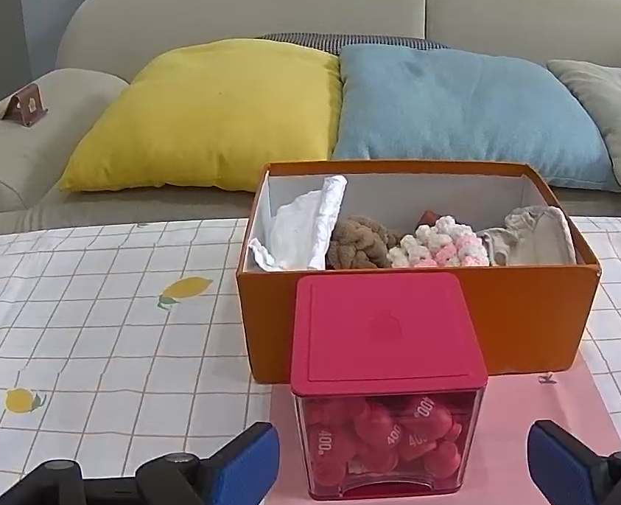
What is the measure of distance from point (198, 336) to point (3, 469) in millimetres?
234

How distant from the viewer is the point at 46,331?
55.6 centimetres

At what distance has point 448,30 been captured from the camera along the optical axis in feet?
4.174

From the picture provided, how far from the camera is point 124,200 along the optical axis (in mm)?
804

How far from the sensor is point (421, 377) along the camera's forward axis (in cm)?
31.5

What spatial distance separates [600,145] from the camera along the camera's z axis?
73.5cm

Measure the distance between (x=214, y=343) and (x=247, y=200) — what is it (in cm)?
29.4

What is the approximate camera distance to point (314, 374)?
1.058ft

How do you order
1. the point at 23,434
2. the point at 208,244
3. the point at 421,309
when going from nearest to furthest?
the point at 421,309, the point at 23,434, the point at 208,244

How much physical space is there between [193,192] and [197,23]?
2.414 feet

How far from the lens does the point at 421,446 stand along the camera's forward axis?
345 mm

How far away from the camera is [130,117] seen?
0.808 m

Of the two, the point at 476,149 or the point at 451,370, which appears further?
the point at 476,149

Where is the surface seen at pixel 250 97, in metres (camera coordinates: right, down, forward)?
(-0.094, -0.232, 0.803)

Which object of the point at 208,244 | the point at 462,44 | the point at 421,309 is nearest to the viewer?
the point at 421,309

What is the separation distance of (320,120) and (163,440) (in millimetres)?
514

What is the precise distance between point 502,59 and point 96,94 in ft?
2.884

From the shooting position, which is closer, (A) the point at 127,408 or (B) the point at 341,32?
(A) the point at 127,408

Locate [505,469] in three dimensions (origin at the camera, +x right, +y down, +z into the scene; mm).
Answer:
(147, 167, 380)

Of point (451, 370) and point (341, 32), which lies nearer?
point (451, 370)

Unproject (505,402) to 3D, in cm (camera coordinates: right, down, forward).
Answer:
(16.5, 12.8, 43.5)

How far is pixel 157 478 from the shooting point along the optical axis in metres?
0.091

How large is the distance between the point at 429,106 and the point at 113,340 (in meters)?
0.535
